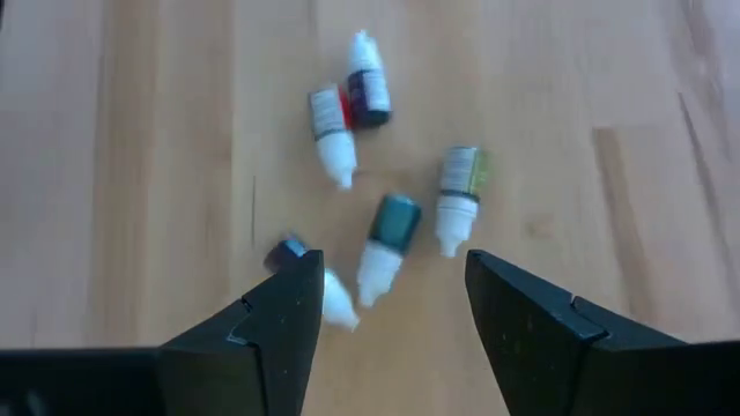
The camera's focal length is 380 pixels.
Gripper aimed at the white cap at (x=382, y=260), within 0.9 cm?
no

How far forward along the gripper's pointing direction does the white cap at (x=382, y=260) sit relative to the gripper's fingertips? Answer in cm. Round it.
roughly 4 cm

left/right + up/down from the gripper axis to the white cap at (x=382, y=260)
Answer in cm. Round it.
left by 1 cm, down by 2 cm

